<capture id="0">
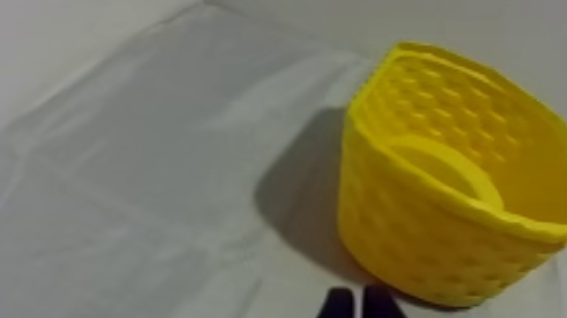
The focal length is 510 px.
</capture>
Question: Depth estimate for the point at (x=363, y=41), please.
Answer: about 0.673 m

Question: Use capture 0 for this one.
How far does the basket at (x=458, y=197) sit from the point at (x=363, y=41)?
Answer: about 0.430 m

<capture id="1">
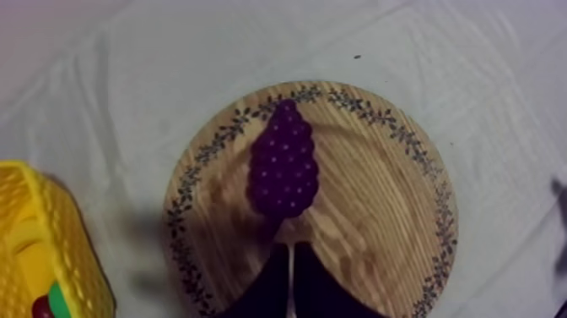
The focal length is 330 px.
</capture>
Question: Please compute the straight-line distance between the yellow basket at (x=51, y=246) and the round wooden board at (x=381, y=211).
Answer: about 0.335 m

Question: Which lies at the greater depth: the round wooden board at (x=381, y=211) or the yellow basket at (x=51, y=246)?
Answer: the round wooden board

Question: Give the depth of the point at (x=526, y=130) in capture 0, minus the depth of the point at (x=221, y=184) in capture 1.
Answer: 0.097 m

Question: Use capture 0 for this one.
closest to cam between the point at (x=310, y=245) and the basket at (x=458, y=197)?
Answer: the basket at (x=458, y=197)

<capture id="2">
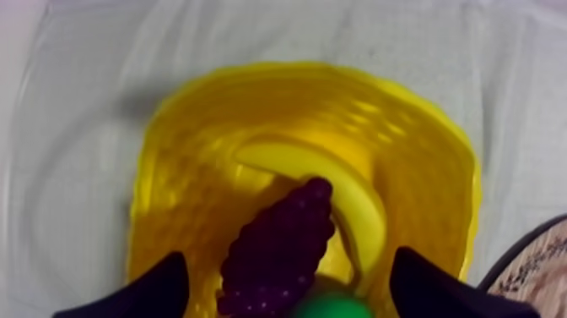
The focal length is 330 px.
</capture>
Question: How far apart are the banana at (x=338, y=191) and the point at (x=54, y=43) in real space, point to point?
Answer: about 0.374 m

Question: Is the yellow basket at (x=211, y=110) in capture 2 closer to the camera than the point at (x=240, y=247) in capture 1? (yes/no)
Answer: yes

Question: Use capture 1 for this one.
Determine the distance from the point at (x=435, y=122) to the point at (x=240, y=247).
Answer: about 0.266 m

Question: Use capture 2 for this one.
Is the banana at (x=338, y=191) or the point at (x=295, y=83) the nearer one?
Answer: the point at (x=295, y=83)

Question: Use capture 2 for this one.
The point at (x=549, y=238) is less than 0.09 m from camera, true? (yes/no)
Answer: no

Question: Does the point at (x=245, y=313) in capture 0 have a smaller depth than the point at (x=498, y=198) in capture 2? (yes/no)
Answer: no

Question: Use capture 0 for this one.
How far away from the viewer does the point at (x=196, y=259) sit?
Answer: about 0.350 m

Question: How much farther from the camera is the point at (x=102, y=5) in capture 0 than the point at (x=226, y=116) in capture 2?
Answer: 0.284 m

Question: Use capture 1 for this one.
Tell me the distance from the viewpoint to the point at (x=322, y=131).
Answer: about 0.356 m

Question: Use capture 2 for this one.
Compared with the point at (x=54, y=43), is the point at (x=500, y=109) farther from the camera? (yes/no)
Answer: no

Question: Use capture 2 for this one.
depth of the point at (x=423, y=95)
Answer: about 0.263 m

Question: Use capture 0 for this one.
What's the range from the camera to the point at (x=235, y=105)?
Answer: about 0.517 m

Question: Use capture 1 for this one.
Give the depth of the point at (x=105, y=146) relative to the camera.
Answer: about 0.372 m

